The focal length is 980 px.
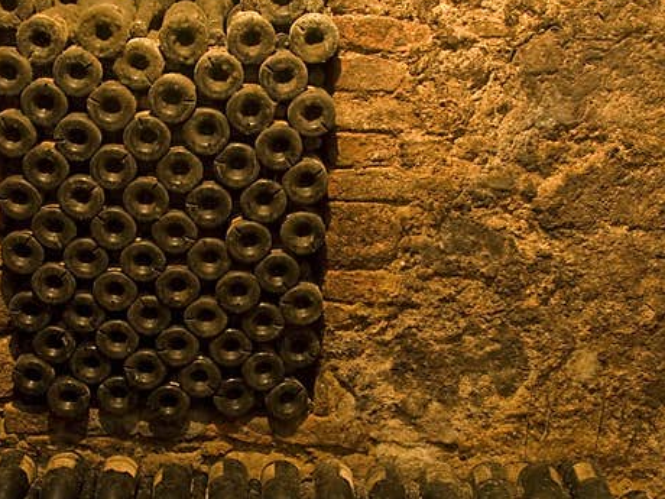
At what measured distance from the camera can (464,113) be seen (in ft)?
10.4

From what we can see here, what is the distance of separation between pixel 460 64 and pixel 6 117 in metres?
1.40

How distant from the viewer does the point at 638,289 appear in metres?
3.33

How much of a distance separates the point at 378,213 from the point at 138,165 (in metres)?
0.78

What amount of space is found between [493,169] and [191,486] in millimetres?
1434

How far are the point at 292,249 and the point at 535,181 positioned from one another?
0.81 m

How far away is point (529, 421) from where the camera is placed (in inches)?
135

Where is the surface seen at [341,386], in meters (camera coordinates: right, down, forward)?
(0.03, 0.47, 3.37)

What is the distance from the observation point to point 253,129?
2.98m

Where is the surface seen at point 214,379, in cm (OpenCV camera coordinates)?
(-39, 44, 325)

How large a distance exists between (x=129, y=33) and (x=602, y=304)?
1.76 m

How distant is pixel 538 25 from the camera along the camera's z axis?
312 cm

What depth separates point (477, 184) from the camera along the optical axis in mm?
3215

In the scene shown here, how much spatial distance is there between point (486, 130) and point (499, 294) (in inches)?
21.4

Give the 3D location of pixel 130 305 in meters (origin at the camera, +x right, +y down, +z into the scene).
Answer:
(-0.65, 0.18, 3.15)

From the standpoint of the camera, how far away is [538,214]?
3.26 metres

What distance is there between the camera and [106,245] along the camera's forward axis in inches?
121

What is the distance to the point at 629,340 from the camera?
11.1ft
